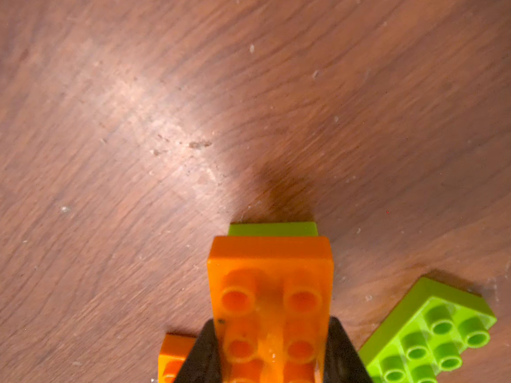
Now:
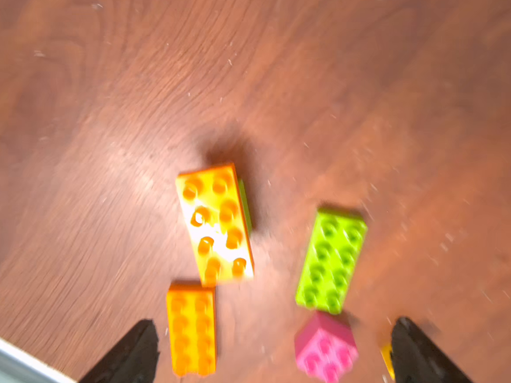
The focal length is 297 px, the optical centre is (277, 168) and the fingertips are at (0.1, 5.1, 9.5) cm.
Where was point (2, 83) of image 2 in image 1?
out of view
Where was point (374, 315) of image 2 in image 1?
out of view
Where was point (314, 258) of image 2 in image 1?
[397, 348]
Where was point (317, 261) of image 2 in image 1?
[401, 352]
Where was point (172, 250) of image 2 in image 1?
[175, 294]
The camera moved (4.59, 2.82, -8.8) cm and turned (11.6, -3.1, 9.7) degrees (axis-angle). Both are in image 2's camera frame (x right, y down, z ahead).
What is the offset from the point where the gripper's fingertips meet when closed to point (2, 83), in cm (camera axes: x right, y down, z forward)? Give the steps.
In image 1: out of view, so can't triangulate
Depth ≈ 17.4 cm
Right of the camera ≈ -16.1 cm
Down from the camera ≈ -4.6 cm
Offset = (right, down, depth) − fingertips = (-16.1, -4.6, 17.4) − (0.1, 5.1, 9.5) = (-16.2, -9.7, 7.9) cm
Between the fingers? no
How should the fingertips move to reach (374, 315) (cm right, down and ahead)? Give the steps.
In image 1: out of view, so can't triangulate
Depth ≈ 21.7 cm
Right of the camera ≈ 7.2 cm
Down from the camera ≈ 10.1 cm
Offset = (right, down, depth) − fingertips = (7.2, 10.1, 21.7) − (0.1, 5.1, 9.5) = (7.1, 5.0, 12.2) cm
Between the fingers? no
